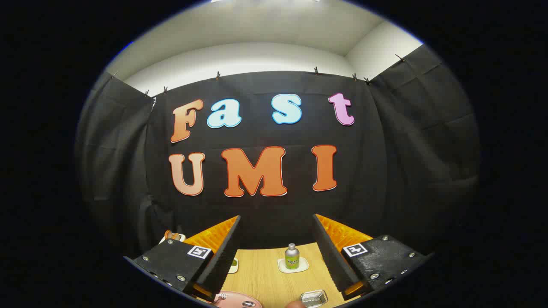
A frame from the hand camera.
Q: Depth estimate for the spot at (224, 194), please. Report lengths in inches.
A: The camera is 29.8 inches from the spot at (224, 194).
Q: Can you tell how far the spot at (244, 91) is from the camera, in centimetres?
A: Looks like 82.7 centimetres.
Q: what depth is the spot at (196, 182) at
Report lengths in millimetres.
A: About 748 millimetres.
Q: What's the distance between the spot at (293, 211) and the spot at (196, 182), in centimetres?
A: approx 62.0 centimetres
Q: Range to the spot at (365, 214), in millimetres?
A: Somewhere near 784 millimetres.
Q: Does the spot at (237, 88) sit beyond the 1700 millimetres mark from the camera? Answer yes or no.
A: No
